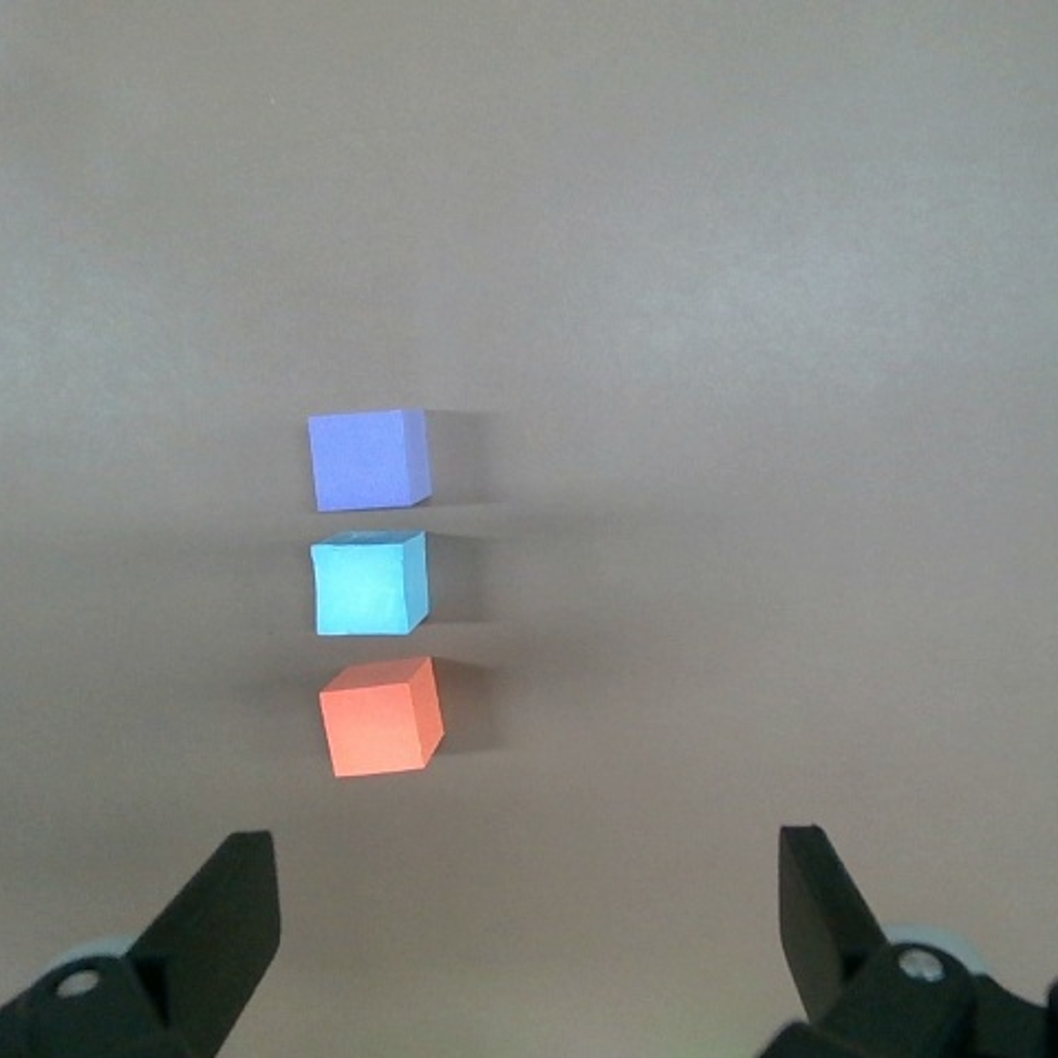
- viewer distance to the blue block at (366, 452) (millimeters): 532
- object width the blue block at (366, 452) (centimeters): 7.0
